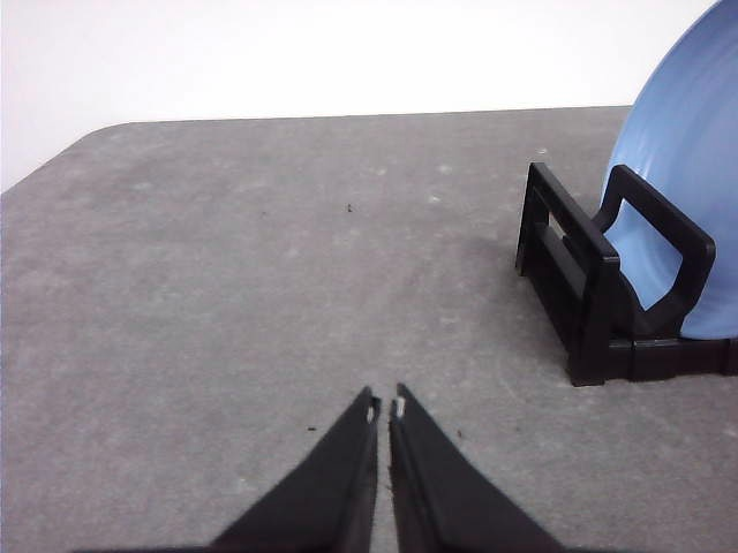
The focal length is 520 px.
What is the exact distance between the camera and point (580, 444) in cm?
25.0

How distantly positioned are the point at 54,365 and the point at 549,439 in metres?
0.281

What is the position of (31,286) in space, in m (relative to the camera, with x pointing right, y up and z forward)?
(-0.258, -0.008, 0.386)

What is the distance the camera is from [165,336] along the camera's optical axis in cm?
33.0

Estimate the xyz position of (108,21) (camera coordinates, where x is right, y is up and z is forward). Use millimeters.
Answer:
(-341, 316, 652)

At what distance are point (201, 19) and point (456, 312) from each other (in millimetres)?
534

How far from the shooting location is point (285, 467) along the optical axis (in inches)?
9.63

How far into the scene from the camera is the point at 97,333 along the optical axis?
13.18 inches

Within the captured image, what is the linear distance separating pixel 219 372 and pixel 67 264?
0.199 meters

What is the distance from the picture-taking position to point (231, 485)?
23.8cm

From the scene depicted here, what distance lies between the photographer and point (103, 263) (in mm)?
408

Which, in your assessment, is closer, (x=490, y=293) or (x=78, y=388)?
(x=78, y=388)

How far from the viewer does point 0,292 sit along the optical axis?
380mm

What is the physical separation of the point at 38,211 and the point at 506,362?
453 mm

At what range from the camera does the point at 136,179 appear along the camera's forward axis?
1.809ft

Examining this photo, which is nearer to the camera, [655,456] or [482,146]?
[655,456]

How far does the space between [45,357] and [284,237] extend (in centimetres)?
18.5

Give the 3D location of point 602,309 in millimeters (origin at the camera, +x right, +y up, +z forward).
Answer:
(106, -16, 254)

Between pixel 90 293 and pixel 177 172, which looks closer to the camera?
pixel 90 293

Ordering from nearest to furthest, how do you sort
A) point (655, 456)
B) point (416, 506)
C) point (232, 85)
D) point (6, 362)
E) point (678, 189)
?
1. point (416, 506)
2. point (655, 456)
3. point (6, 362)
4. point (678, 189)
5. point (232, 85)

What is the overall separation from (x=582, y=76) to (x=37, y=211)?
63.6 centimetres

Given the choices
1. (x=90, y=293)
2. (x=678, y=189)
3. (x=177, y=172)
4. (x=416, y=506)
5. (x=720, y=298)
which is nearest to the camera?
(x=416, y=506)

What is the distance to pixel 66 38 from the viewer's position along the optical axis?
0.663 meters
